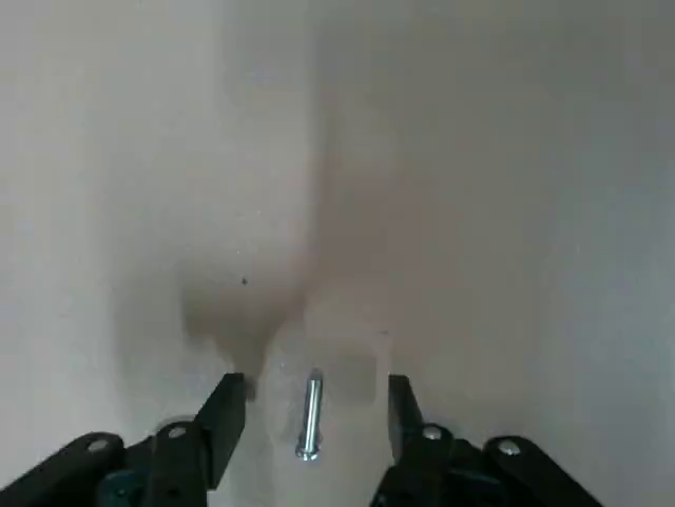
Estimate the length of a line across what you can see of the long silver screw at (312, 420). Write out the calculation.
Real size ≈ 3.7 cm
Opposite edges: (306, 459), (320, 372)
Apparent size = √((320 - 306)² + (459 - 372)²) = 88 px
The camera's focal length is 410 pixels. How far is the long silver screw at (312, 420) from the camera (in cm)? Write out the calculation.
Depth = focal length × real size / apparent size = 410 × 3.7 / 88 = 17.2 cm
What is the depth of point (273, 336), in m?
0.161
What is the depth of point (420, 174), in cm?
15.0
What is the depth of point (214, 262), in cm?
15.5
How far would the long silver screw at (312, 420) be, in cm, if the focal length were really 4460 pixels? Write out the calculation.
Depth = focal length × real size / apparent size = 4460 × 3.7 / 88 = 187.5 cm
